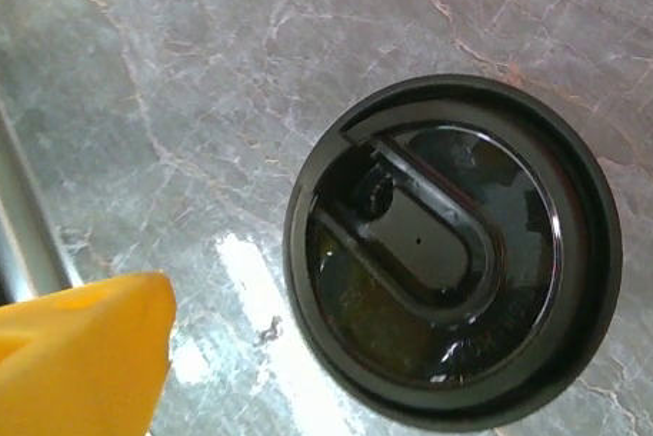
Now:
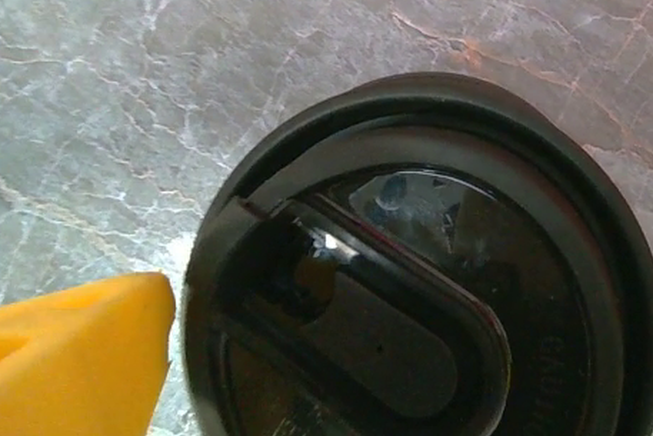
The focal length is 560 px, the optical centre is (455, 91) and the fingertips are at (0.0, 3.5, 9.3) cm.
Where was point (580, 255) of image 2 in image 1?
[559, 195]
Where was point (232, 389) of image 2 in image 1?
[319, 263]
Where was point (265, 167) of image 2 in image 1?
[357, 118]
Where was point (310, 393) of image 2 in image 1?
[369, 267]
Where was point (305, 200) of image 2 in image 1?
[381, 139]
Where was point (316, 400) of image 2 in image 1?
[372, 272]
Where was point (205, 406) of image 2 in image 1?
[300, 270]
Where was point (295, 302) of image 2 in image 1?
[364, 209]
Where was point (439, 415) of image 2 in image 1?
[451, 289]
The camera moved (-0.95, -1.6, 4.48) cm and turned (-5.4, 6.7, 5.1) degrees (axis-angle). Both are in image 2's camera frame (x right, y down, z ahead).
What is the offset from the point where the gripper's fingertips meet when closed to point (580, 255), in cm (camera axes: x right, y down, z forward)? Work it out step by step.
Match in image 1: (559, 195)
Lens distortion: small
Corrected for the turn = (559, 195) rotated by (5.4, -6.7, -5.1) degrees = (498, 134)
Parallax in y = 134 - 255 = -121 px
Pixels from centre = 134 - 91 = 43 px
Depth = (focal length * move down - pixels from centre * move ahead) / parallax = (560 * (-1.6) - 43 * 4.48) / (-121) = (-896 - 192.64) / (-121) = -1088.64 / (-121) = 9.0 cm
Right of the camera = (x - centre x) * depth / focal length = (580 - 455) * 9.0 / 560 = 2.0 cm
Down from the camera = (y - centre y) * depth / focal length = (255 - 91) * 9.0 / 560 = 2.6 cm
From the fingertips = (right, down, depth) - fingertips = (2.0, 2.6, 9.0) - (0.0, 3.5, 9.3) = (2.0, -0.9, -0.3) cm
Between the fingers? yes
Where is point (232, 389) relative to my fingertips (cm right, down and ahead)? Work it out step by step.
Match in image 1: (319, 263)
Lens distortion: small
Corrected for the turn = (319, 263) rotated by (5.4, -6.7, -5.1) degrees = (266, 226)
Parallax in y = 226 - 389 = -163 px
Pixels from centre = 226 - 91 = 135 px
Depth = (focal length * move down - pixels from centre * move ahead) / parallax = (560 * (-1.6) - 135 * 4.48) / (-163) = (-896 - 604.8) / (-163) = -1500.8 / (-163) = 9.2 cm
Right of the camera = (x - centre x) * depth / focal length = (232 - 455) * 9.2 / 560 = -3.7 cm
Down from the camera = (y - centre y) * depth / focal length = (389 - 91) * 9.2 / 560 = 4.9 cm
From the fingertips = (right, down, depth) - fingertips = (-3.7, 4.9, 9.2) - (0.0, 3.5, 9.3) = (-3.7, 1.4, -0.1) cm
Between the fingers? maybe
